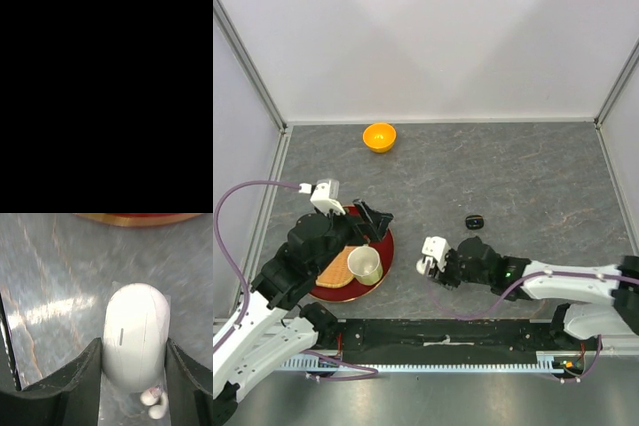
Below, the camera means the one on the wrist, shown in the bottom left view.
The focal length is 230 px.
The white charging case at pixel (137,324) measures 0.037 meters across.
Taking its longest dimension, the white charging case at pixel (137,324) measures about 0.065 meters.
